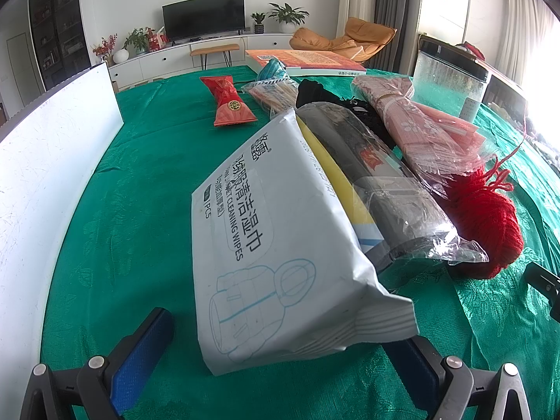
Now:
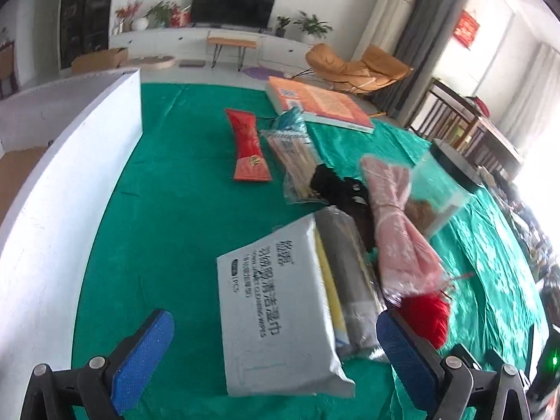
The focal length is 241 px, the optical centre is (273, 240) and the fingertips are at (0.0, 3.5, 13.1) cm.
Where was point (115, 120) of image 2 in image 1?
[87, 107]
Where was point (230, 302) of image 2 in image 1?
[202, 233]
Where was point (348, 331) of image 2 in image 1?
[376, 220]
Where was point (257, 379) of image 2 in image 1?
[238, 332]
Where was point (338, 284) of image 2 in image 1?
[342, 163]
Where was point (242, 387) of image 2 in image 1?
[220, 351]
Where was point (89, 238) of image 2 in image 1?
[64, 216]
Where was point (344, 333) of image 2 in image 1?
[371, 225]
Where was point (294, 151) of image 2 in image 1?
[276, 91]
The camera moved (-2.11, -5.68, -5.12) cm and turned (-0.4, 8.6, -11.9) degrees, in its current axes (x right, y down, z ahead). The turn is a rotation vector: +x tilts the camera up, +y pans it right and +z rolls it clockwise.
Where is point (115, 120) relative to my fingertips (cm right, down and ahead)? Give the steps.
In image 1: (87, 107)
Lens distortion: too large to triangulate
Estimated depth ≈ 18.2 cm
Right of the camera ≈ -15.9 cm
Down from the camera ≈ -12.1 cm
From the fingertips = (right, down, depth) - fingertips = (-15.9, -12.1, 18.2) - (0.0, 3.5, 13.1) = (-15.9, -15.6, 5.1) cm
Is that point where the fingertips would close? no
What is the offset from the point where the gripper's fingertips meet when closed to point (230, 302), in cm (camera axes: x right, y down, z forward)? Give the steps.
In image 1: (202, 233)
Lens distortion: small
With the camera's turn undone = (202, 233) rotated by (0.4, -8.6, 11.9) degrees = (164, 212)
Parallax in y = 212 - 302 = -90 px
Pixels from centre = 212 - 240 = -28 px
Depth = (focal length · move down - pixels from centre · move ahead) / parallax = (241 · (-5.68) - (-28) · (-5.12)) / (-90) = (-1368.88 - 143.36) / (-90) = -1512.24 / (-90) = 16.8 cm
Right of the camera ≈ -3.0 cm
Down from the camera ≈ 4.5 cm
From the fingertips = (right, down, depth) - fingertips = (-3.0, 4.5, 16.8) - (0.0, 3.5, 13.1) = (-3.0, 1.0, 3.7) cm
Is that point where the fingertips would close? no
